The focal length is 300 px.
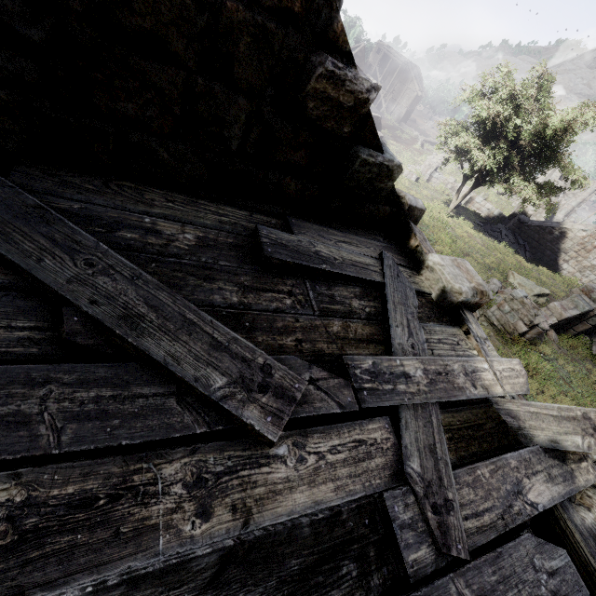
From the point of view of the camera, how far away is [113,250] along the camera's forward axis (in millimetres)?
1850

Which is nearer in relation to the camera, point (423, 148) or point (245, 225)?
point (245, 225)

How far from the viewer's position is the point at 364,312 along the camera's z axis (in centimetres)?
262

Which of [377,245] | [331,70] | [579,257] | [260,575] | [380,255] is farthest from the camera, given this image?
[579,257]

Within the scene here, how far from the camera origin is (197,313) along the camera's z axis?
166cm

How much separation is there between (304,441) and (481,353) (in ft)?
7.40

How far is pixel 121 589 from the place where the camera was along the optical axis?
1015 mm

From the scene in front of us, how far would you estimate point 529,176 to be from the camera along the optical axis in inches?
744

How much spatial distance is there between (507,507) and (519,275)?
66.1 ft

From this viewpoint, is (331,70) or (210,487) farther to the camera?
(331,70)

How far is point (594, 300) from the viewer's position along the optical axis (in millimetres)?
13172

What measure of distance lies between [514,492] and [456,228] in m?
23.8

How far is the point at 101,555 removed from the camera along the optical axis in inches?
40.8

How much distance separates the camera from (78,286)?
149 centimetres

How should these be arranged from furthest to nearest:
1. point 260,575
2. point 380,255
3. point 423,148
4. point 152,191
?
1. point 423,148
2. point 380,255
3. point 152,191
4. point 260,575

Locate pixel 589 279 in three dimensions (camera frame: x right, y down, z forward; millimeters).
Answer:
(23436, -1458, 23922)

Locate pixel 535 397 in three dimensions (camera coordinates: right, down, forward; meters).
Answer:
(6.87, 2.87, 8.63)

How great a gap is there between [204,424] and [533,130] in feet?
75.0

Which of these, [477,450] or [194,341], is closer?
[194,341]

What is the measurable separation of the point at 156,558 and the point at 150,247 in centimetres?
165

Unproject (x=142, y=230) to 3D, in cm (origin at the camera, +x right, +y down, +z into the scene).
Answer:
(-108, -47, 205)

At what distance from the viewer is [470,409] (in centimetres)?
244

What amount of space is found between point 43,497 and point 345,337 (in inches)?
72.0
